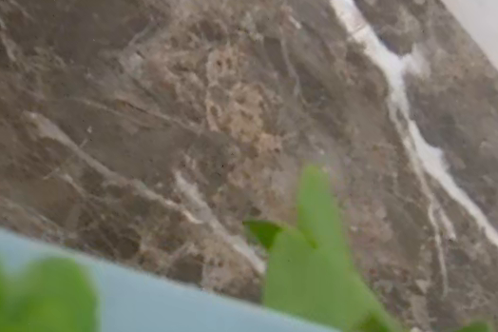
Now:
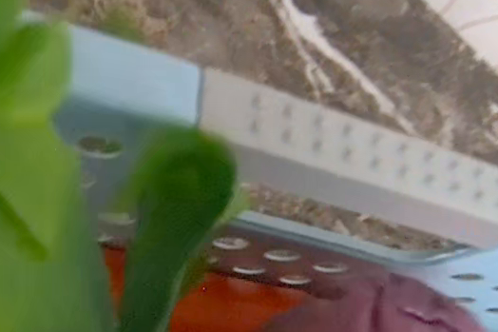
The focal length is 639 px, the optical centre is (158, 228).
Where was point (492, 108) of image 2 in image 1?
out of view
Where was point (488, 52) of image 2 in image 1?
out of view
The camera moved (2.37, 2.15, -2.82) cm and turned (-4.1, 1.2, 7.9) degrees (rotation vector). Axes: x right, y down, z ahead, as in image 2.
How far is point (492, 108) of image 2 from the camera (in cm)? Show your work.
In image 1: out of view, so can't triangulate
Depth by eye ≈ 25.9 cm
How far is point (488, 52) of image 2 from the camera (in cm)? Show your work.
In image 1: out of view, so can't triangulate
Depth by eye ≈ 27.6 cm
